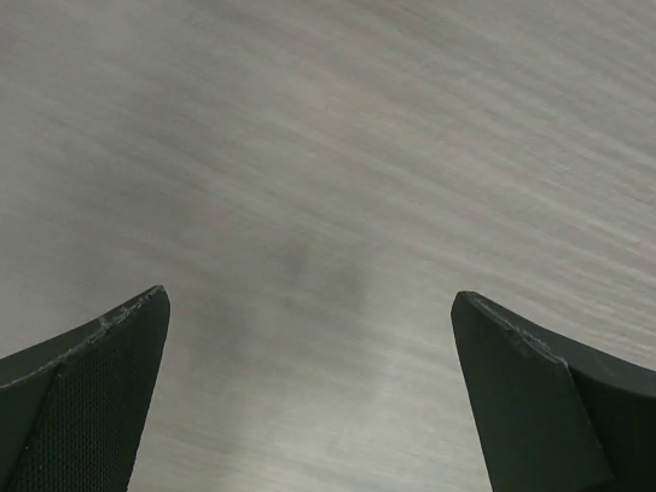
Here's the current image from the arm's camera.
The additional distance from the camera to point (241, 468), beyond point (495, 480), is 86 mm.
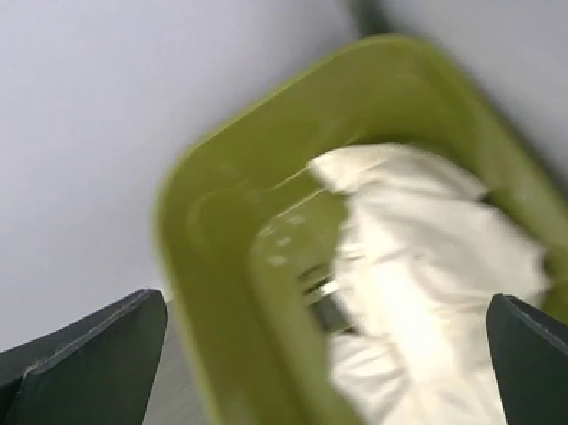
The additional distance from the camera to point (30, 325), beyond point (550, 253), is 173 mm.
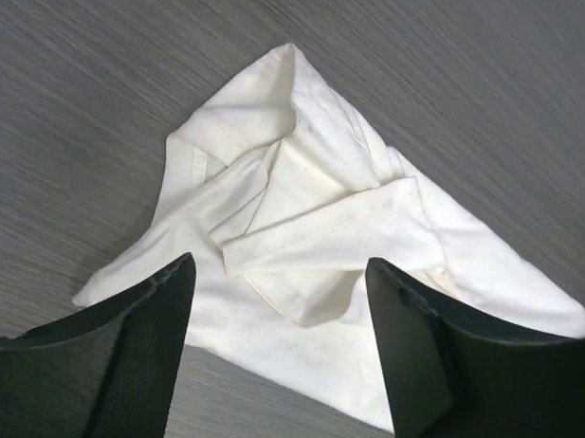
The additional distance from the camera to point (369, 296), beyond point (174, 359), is 26 mm.
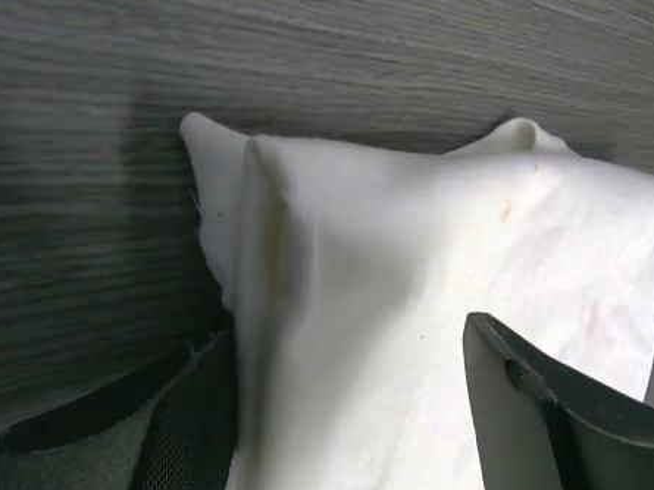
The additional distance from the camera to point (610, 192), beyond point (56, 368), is 86 mm.
